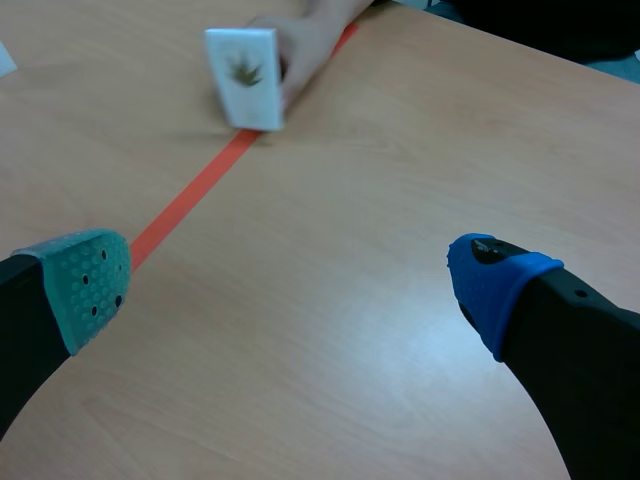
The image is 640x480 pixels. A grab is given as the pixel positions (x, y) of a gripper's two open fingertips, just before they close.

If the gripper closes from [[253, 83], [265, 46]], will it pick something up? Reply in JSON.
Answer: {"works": true}

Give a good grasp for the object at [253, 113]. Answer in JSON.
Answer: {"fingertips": [[194, 60], [291, 62]]}

